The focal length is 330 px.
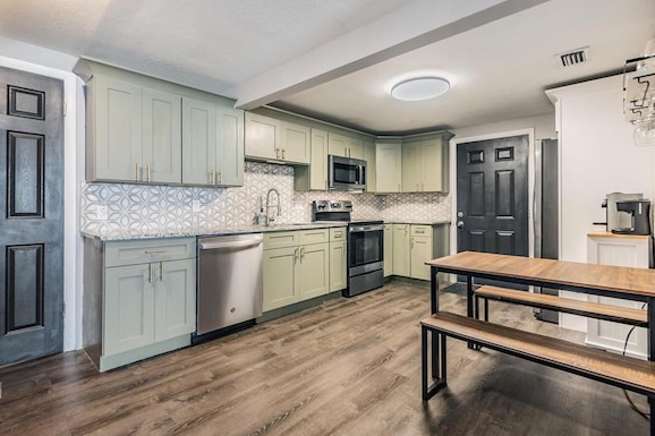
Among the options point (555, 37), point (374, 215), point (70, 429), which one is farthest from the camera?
point (374, 215)

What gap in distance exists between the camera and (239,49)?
2532 millimetres

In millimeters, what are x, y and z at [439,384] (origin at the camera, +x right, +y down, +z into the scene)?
(703, 1050, 2096)

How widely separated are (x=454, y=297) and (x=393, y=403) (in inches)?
100

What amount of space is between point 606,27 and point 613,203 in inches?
49.4

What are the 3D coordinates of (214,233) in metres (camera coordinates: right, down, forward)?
(-0.97, 0.14, 2.86)

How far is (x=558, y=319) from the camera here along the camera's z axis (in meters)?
3.22

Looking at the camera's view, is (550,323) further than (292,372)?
Yes

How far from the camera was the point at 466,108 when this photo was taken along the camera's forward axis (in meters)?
3.95

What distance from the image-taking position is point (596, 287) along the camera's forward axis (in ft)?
5.05

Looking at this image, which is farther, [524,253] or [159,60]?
[524,253]

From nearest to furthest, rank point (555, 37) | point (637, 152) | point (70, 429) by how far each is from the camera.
point (70, 429) < point (555, 37) < point (637, 152)

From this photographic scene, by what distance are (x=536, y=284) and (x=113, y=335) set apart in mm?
2731

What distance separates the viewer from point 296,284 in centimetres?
359

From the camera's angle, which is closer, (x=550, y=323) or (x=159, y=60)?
(x=159, y=60)

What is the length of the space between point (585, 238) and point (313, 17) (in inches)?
120

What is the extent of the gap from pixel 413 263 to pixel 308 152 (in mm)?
2211

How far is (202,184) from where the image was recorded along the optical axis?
3.11 m

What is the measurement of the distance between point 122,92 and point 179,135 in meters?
0.52

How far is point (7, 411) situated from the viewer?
190 cm

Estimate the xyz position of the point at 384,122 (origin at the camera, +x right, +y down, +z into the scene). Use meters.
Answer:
(0.80, -1.33, 4.63)

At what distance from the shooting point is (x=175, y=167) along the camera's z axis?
2.94 metres

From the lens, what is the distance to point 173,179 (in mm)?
2936
